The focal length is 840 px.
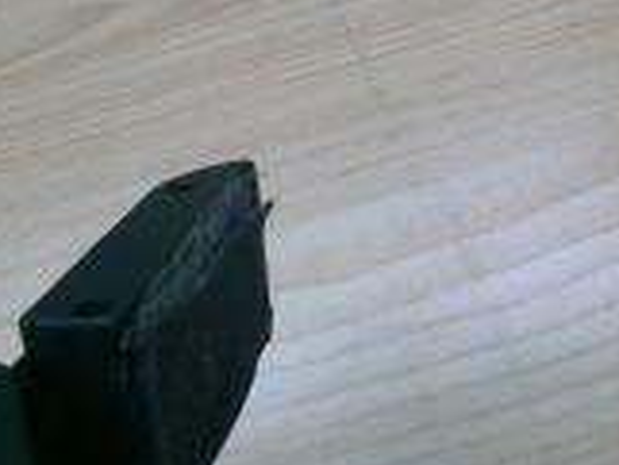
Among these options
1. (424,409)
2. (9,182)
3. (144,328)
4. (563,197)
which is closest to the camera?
(144,328)

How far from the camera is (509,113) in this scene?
0.225m

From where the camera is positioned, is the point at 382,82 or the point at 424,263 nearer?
the point at 424,263

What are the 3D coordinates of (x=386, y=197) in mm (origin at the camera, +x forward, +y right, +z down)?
(216, 20, -9)

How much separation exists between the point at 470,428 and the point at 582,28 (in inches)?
5.03

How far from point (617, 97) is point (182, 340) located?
0.175 metres

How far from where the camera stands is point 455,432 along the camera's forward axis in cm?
18.1

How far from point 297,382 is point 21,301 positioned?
0.229 feet

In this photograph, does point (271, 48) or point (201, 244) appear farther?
point (271, 48)

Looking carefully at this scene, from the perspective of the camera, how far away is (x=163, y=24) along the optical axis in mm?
259

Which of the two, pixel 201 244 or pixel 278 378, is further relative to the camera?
pixel 278 378

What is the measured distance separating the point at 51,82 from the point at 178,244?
176mm

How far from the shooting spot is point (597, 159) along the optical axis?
21.4 cm

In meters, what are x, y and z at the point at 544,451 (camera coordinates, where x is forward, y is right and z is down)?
(0.175, 0.051, 0.048)

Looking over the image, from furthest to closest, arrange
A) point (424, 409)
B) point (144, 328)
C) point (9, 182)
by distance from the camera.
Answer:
point (9, 182) > point (424, 409) > point (144, 328)

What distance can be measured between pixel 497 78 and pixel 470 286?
0.068m

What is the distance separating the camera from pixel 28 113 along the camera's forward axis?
24.7cm

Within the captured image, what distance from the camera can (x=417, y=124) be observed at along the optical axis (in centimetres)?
22.7

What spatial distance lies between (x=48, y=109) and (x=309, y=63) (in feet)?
0.235

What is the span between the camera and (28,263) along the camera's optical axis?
0.722ft

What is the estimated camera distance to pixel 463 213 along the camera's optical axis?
0.210 m

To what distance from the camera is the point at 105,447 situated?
0.266 feet

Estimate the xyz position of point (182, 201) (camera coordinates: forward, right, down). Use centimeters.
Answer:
(10.0, -1.4, -0.3)
